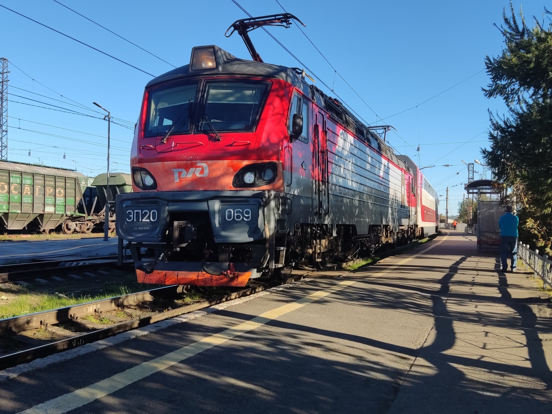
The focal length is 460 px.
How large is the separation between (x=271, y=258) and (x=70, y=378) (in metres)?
3.13

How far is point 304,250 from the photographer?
315 inches

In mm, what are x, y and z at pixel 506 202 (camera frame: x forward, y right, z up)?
(16991, 8792, 156)

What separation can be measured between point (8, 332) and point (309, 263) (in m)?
6.18

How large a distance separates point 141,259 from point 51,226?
18.8 meters

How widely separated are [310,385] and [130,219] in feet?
12.9

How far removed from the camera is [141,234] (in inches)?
257

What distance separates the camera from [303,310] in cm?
629

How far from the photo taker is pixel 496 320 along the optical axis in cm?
600

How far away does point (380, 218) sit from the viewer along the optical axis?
44.2 ft

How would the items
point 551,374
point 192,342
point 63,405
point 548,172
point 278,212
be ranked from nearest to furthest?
point 63,405, point 551,374, point 192,342, point 278,212, point 548,172

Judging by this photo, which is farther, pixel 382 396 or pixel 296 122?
pixel 296 122

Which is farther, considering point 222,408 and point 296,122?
point 296,122

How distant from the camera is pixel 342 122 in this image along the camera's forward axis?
33.2ft

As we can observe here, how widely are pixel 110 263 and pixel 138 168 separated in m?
4.48

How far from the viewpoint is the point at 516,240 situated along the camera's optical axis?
11.5 m

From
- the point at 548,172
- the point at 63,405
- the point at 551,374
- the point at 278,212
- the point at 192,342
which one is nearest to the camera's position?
the point at 63,405

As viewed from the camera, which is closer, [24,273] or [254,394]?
[254,394]

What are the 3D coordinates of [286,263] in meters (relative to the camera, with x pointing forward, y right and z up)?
(7.82, 0.19, -0.96)

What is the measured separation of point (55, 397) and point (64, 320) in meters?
2.41

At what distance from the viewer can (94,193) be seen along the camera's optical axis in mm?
26389

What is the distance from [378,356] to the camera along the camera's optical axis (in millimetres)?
4430

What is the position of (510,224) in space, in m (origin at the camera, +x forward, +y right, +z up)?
(11.21, 5.89, -0.44)
